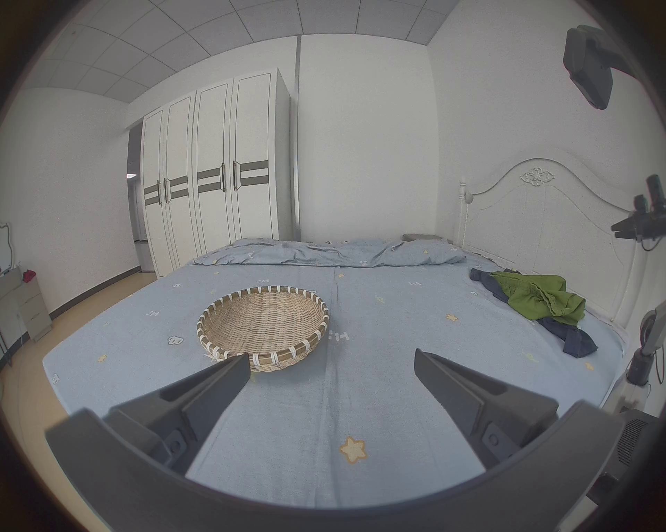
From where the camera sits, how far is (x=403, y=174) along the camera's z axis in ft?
5.617

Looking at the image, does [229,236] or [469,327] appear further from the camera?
[229,236]

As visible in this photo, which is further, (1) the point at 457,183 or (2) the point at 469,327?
(1) the point at 457,183

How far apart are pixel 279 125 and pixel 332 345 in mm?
1666

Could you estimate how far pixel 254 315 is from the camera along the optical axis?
456mm

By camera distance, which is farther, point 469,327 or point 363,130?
point 363,130

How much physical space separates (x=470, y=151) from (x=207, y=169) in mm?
2176

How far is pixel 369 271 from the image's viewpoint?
2.645 ft

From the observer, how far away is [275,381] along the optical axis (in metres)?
0.276

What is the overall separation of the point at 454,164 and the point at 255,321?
1964 millimetres

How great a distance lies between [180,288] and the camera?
0.626 m

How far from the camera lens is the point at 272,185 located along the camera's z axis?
128.2cm

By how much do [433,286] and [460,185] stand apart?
120.8 cm

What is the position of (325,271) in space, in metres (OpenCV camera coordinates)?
(-0.034, 0.022, 0.816)

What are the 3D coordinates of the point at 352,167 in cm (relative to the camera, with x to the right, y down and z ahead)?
(20.1, -102.1, 170.6)

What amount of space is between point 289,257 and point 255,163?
0.892m

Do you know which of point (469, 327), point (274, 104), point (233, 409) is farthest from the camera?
point (274, 104)

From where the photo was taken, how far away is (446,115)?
4.224ft

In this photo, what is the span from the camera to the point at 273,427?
0.642 feet

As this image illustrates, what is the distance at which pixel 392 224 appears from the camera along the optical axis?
1.878 m

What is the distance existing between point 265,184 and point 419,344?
1.417 m

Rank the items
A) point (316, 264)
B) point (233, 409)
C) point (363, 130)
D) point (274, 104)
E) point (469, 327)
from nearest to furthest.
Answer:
point (233, 409) < point (469, 327) < point (316, 264) < point (274, 104) < point (363, 130)

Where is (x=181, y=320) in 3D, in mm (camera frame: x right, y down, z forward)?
(-449, 160, 423)
